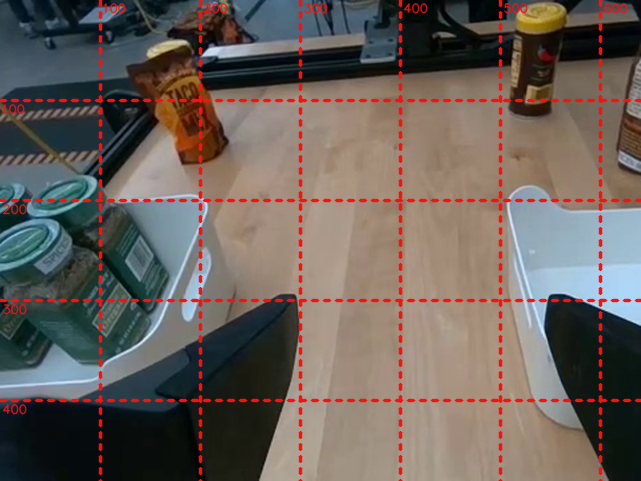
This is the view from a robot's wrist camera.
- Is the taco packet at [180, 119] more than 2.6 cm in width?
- Yes.
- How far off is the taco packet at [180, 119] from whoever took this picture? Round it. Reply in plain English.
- The taco packet at [180, 119] is at a depth of 47 cm.
